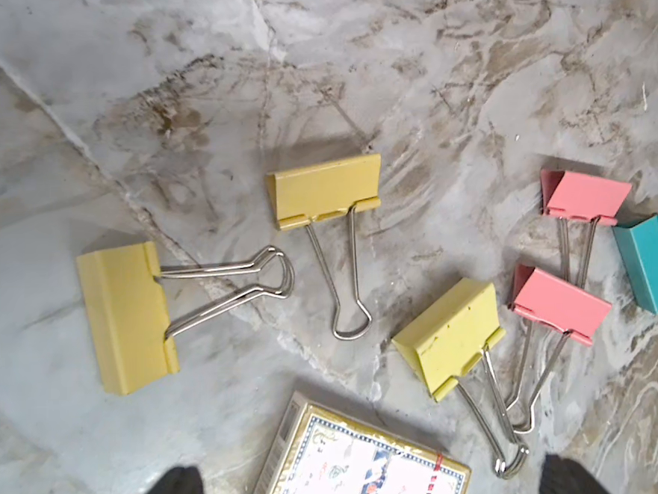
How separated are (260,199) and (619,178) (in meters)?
0.226

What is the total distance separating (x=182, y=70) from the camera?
21.9 cm

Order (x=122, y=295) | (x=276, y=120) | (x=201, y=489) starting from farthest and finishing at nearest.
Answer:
(x=276, y=120), (x=122, y=295), (x=201, y=489)

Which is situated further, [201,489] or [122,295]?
[122,295]

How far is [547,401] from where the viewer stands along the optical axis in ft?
0.912

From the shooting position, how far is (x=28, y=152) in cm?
20.2

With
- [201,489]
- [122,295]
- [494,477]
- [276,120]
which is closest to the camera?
[201,489]

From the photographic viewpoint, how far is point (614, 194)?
0.279 m

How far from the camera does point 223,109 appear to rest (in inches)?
8.85

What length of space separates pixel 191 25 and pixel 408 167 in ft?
0.390

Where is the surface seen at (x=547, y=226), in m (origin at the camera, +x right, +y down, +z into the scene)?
(0.127, -0.011, 0.281)

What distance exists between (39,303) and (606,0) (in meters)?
0.349

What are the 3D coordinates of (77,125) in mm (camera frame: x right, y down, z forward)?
(-99, -46, 207)

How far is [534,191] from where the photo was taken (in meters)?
0.279

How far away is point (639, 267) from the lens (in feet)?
0.921

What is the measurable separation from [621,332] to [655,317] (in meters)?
0.031

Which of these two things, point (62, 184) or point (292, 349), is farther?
point (292, 349)

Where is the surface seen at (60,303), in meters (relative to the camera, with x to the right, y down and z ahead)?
(-0.101, 0.019, 0.205)

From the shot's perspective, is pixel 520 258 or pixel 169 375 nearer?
pixel 169 375

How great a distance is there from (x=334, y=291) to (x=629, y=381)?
0.647 ft

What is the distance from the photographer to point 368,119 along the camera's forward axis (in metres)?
0.246

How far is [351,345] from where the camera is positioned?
0.242m

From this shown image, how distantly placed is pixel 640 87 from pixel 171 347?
0.316 metres
